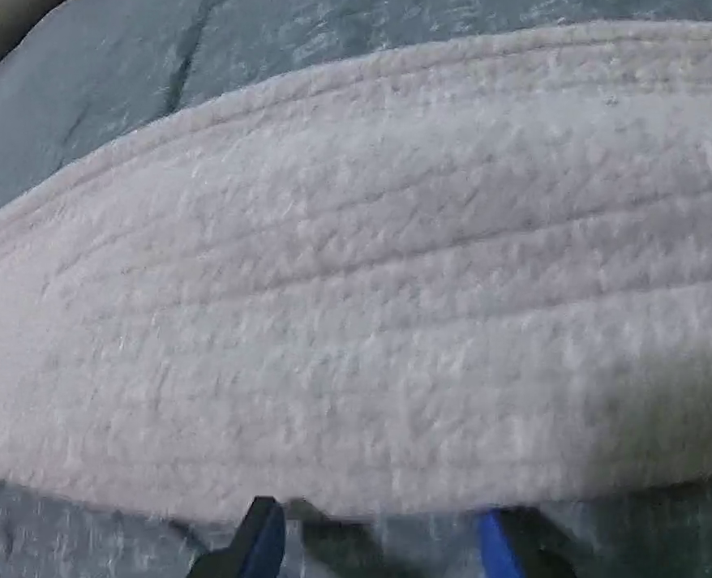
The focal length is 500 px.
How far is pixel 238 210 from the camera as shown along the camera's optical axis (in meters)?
0.163

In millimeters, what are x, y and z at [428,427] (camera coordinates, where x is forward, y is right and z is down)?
(112, 17, 32)

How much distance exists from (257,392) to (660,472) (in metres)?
0.106

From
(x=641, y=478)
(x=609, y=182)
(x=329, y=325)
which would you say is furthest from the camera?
(x=329, y=325)

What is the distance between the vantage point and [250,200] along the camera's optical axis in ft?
0.532

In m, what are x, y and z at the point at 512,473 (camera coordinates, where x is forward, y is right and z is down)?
(0.103, 0.036, 0.041)

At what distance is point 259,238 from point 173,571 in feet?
0.377

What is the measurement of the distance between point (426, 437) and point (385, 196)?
0.067m

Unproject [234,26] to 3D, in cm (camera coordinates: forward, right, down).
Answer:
(30.3, -8.3, -18.4)

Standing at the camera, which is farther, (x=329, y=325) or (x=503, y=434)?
(x=329, y=325)

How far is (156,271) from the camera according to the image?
17.7cm

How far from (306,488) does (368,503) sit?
18 mm

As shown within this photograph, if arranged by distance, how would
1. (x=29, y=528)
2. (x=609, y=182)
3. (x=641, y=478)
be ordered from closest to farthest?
(x=641, y=478) < (x=609, y=182) < (x=29, y=528)

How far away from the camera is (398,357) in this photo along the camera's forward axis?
122 mm

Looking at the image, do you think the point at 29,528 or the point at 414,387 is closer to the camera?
the point at 414,387

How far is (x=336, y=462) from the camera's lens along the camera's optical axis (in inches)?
4.74

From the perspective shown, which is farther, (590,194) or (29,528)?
(29,528)

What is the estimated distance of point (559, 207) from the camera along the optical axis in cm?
11.9

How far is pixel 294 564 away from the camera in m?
0.123

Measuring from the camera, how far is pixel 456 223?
0.130m

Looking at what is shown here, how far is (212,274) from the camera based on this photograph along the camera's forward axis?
16.2cm

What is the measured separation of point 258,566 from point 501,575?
0.168 feet

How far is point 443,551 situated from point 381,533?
0.018 metres
